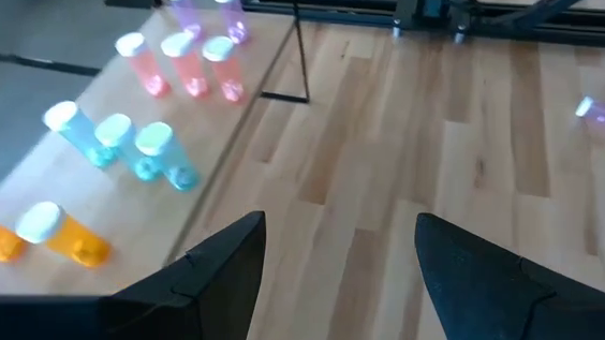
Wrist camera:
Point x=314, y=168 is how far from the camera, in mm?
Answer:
476 mm
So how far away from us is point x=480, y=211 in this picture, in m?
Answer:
0.409 m
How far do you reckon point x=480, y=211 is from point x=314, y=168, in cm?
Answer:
21.4 cm
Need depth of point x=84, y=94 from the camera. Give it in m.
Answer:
0.391 m
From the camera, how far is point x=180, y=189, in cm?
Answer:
30.1 cm
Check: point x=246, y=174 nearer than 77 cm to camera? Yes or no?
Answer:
yes
